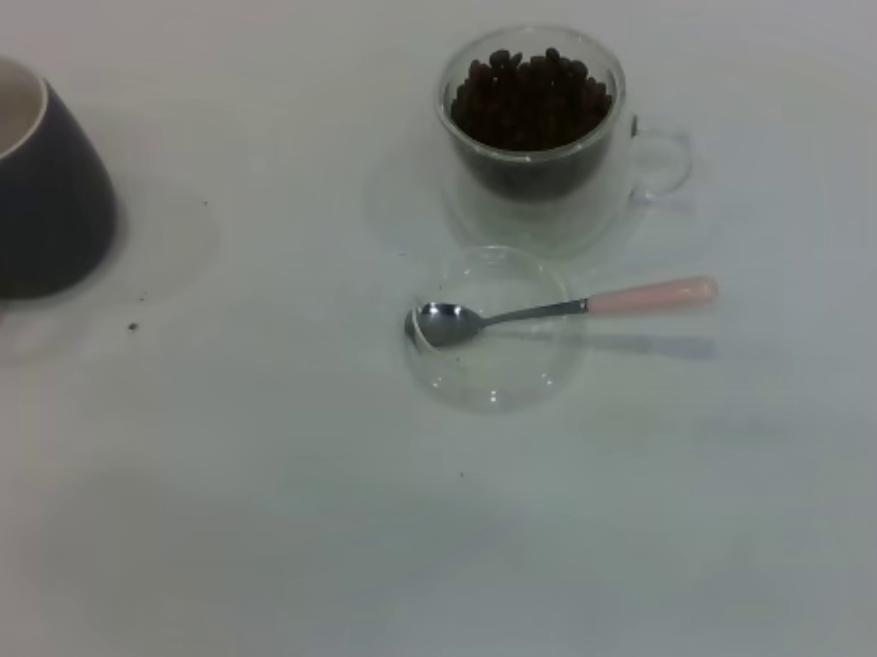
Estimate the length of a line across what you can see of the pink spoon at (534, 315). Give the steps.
Physical span ≈ 14.2 cm
Edges: (417, 327), (712, 298)
Span in pixels = √((712 - 417)² + (327 - 298)²) = 296 px
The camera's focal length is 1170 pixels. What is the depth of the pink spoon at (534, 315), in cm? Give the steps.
Depth = focal length × physical span / span in pixels = 1170 × 14.2 / 296 = 56.1 cm
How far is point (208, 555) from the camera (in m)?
0.515
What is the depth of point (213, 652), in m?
0.494
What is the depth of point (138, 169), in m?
0.620
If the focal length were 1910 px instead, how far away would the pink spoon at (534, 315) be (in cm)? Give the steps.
Depth = focal length × physical span / span in pixels = 1910 × 14.2 / 296 = 91.6 cm
